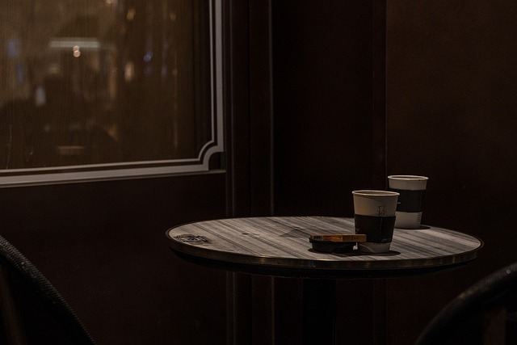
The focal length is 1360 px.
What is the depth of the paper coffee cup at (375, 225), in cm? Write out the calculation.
Edge pixels: (375, 190), (375, 253)
True size ≈ 11.1 cm
Apparent size = 253 − 190 = 63 px
Depth = focal length × true size ÷ apparent size = 1360 × 11.1 ÷ 63 = 239.6 cm
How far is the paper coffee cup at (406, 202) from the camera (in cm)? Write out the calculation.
Edge pixels: (407, 175), (407, 228)
True size ≈ 10.4 cm
Apparent size = 228 − 175 = 53 px
Depth = focal length × true size ÷ apparent size = 1360 × 10.4 ÷ 53 = 266.9 cm
